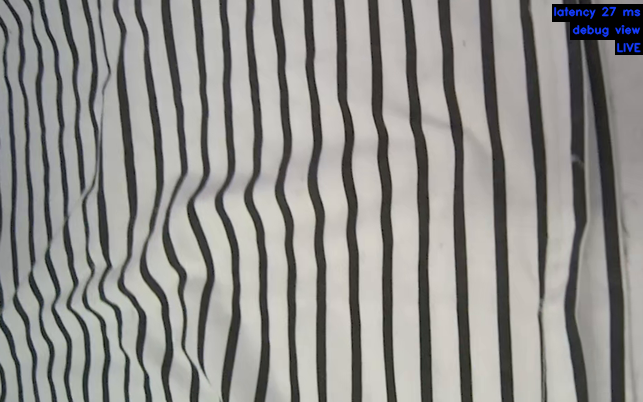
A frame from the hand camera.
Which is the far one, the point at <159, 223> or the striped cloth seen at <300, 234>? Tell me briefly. The point at <159, 223>, by depth.
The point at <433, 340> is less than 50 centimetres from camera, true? Yep
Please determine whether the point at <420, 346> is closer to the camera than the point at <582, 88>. Nope
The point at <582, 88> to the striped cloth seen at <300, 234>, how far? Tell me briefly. Roughly 14.6 centimetres in a straight line.
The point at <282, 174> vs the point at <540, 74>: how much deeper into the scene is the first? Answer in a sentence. It's 7.0 centimetres farther away.
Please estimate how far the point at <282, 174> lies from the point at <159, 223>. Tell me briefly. Best guess: 9.1 centimetres.
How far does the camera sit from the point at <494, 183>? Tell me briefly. Maybe 19.1 centimetres.
